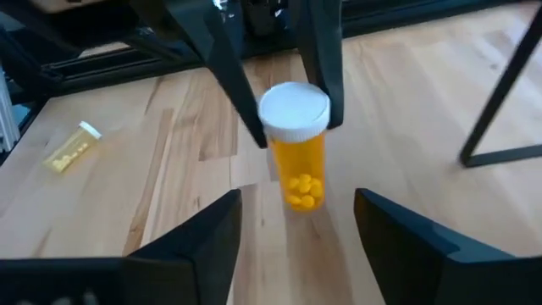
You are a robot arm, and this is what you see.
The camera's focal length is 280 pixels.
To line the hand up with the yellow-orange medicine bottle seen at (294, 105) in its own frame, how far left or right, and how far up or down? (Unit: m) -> left 0.004 metres and up 0.036 metres
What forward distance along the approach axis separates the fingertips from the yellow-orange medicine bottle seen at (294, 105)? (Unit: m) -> ~0.008 metres
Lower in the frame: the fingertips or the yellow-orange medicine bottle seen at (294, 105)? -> the fingertips
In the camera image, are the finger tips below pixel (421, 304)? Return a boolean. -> false
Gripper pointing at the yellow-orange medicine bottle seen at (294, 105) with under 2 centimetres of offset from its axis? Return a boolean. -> false
